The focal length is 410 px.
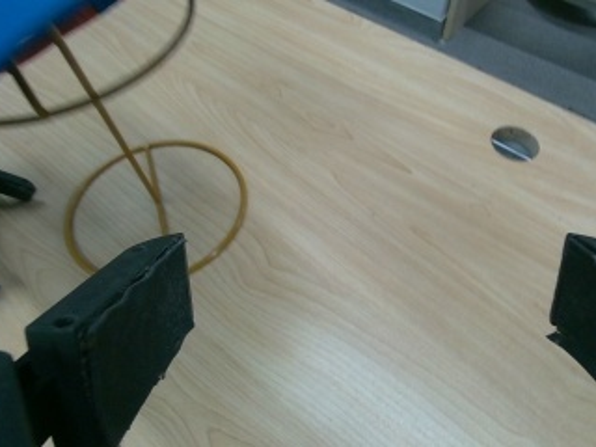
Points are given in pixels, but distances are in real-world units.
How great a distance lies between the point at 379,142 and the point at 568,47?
152.3 centimetres

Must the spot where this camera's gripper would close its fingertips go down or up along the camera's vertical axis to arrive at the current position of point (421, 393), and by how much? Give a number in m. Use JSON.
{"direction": "down", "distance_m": 0.112}

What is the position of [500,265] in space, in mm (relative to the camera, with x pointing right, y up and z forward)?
(171, -36, 326)

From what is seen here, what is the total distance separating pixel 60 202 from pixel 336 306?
268mm

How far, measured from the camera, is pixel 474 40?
58.52 inches

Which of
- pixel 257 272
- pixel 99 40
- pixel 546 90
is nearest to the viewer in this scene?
pixel 257 272

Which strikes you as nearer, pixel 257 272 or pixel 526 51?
pixel 257 272

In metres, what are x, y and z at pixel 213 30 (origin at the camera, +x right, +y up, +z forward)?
(-0.106, 0.246, 0.526)

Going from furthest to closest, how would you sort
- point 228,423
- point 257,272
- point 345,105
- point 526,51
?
point 526,51, point 345,105, point 257,272, point 228,423

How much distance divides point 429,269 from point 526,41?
5.122 feet

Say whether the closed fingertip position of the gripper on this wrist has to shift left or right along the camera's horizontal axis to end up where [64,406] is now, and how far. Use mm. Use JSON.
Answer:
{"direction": "left", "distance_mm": 53}

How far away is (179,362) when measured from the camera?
300 millimetres

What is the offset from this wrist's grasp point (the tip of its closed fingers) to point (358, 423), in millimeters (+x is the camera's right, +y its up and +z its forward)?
(22, -127, 159)

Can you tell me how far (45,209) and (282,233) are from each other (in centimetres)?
21.4

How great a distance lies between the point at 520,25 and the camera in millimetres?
1530

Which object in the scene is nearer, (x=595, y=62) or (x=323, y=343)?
(x=323, y=343)

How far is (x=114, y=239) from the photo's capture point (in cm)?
36.1

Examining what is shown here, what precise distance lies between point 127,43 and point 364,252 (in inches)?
15.84

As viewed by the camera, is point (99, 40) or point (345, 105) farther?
point (99, 40)

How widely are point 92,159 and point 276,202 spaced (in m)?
0.19

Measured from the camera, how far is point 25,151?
0.42 meters

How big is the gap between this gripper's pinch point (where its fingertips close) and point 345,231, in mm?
242

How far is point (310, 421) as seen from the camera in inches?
10.74

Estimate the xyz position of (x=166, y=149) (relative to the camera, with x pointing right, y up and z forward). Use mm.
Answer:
(-129, 73, 415)

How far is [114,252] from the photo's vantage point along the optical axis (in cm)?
35.4

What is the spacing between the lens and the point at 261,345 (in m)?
0.30

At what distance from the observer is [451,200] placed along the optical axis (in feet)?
1.20
